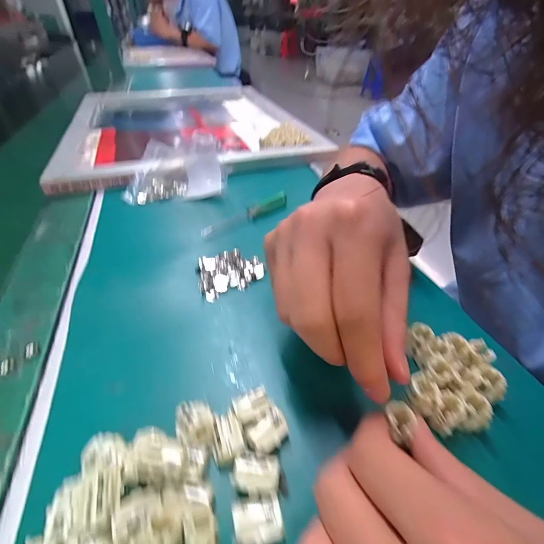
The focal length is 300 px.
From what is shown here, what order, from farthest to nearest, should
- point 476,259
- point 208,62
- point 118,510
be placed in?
point 208,62
point 476,259
point 118,510

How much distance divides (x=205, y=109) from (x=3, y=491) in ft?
2.44

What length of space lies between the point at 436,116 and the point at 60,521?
38.2 cm

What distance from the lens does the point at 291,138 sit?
0.49m

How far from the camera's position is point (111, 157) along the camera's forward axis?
521 mm

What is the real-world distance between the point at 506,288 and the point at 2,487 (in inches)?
14.36

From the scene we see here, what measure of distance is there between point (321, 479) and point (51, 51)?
226.6cm

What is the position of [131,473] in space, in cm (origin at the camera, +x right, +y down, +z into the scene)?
(-6.9, 9.9, 14.7)

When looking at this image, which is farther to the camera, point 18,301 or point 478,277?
point 478,277

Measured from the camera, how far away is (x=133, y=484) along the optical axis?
14.4cm

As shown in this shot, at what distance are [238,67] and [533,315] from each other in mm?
1743

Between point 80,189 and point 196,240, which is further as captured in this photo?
point 80,189

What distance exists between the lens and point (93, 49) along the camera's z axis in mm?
1770

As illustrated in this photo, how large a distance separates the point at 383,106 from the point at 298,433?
1.090 ft

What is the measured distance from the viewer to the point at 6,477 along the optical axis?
154mm

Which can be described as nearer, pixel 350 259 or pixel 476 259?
pixel 350 259

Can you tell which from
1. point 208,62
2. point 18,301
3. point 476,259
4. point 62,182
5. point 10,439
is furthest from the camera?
point 208,62

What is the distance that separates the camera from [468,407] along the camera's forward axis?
0.538 ft

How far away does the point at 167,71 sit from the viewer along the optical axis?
1159 millimetres

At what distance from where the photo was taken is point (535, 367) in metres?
0.24

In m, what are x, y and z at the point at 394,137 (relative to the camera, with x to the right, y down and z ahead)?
(0.130, -0.143, 0.315)

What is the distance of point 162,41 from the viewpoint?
5.018 feet

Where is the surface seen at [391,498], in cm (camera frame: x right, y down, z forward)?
(4.1, 7.9, 10.3)
